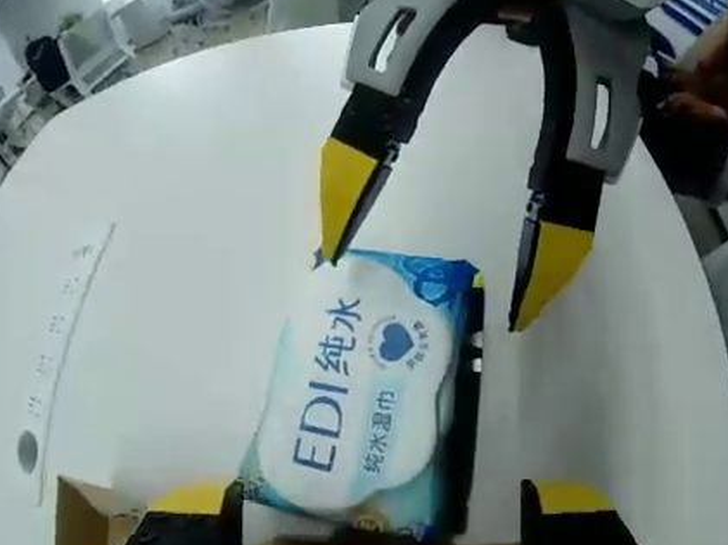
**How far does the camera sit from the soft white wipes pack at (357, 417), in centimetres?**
14.3

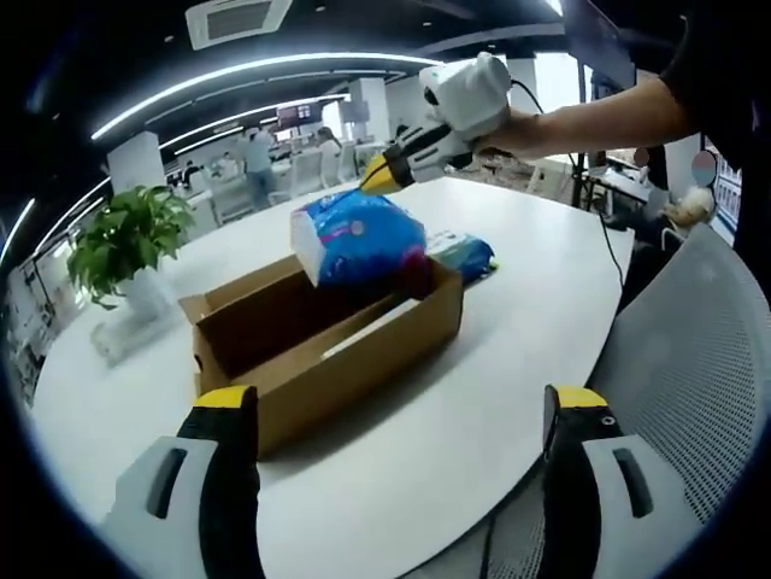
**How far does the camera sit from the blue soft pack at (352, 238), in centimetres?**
25.0

